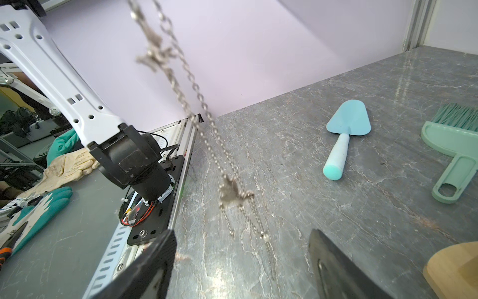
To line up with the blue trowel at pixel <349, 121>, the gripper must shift right.
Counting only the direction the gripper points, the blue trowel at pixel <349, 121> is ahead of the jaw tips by 252 millimetres.
